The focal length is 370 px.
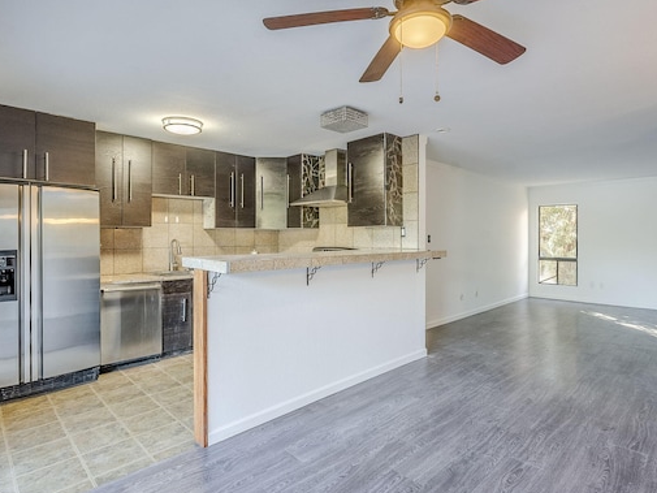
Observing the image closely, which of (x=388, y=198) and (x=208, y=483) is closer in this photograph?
(x=208, y=483)

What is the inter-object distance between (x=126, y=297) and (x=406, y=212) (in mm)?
3133

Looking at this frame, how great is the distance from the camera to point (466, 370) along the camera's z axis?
385cm

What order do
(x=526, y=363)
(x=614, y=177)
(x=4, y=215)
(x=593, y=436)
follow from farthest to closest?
(x=614, y=177), (x=526, y=363), (x=4, y=215), (x=593, y=436)

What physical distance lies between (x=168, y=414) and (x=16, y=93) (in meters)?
2.77

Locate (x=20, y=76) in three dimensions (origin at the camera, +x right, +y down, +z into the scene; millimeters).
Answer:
(-2155, -1191, 2593)

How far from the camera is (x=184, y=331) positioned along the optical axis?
435 centimetres

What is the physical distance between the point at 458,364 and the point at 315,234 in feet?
8.88

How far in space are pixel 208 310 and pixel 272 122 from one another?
2.05 m

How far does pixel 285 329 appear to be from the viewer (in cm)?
291

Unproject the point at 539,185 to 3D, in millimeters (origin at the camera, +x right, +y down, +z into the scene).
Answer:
(4676, -1360, 8308)

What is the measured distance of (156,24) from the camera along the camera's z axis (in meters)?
1.97

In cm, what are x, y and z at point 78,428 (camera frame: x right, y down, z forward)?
(-180, 131, 267)

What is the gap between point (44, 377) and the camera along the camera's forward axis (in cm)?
328

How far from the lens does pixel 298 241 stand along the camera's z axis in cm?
583

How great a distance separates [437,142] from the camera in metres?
4.55

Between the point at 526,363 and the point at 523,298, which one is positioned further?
the point at 523,298

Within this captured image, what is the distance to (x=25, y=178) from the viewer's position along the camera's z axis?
10.5 ft

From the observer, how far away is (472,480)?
2124 millimetres

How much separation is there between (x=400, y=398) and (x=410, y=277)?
138cm

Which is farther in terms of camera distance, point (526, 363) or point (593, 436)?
point (526, 363)

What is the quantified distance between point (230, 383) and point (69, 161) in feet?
8.44

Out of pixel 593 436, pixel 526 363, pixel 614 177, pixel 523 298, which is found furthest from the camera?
pixel 523 298
